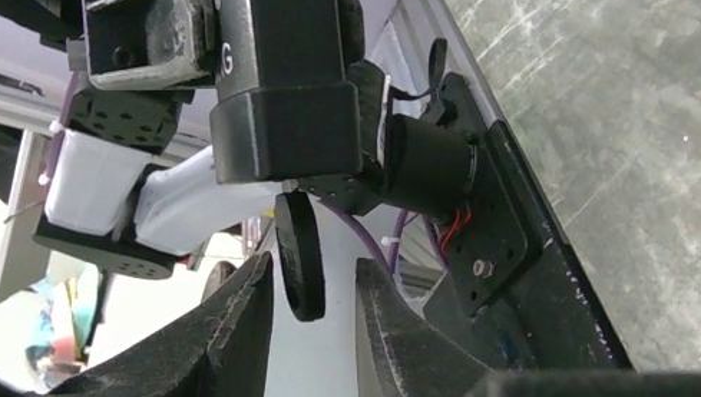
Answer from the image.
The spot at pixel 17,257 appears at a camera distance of 881 mm.
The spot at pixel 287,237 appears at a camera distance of 128 mm.
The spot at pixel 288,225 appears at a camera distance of 126 mm.
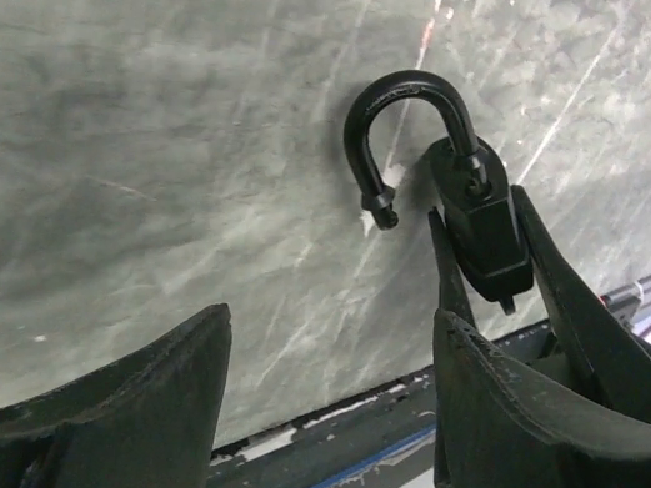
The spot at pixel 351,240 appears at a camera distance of 226 mm.
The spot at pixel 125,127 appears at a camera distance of 144 mm.
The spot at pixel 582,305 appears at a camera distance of 184 mm.
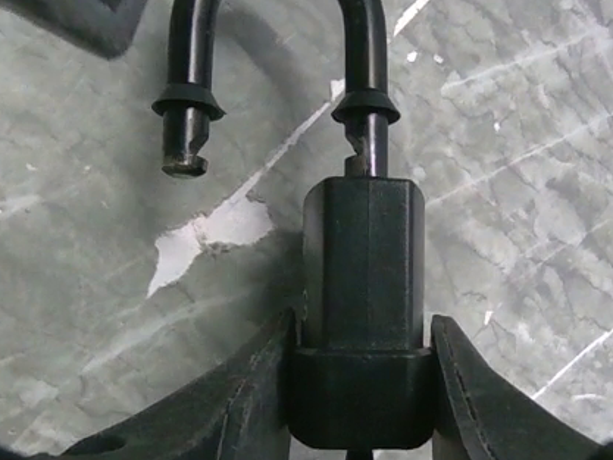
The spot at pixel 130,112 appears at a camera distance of 142 mm.
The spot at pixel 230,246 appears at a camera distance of 154 mm.
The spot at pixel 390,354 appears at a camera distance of 110 mm.
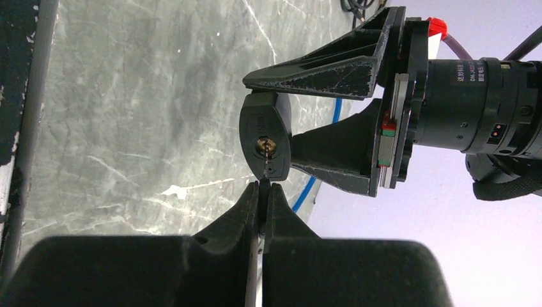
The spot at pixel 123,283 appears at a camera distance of 30 mm.
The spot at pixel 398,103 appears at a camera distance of 148 mm.
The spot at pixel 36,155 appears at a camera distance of 155 mm.
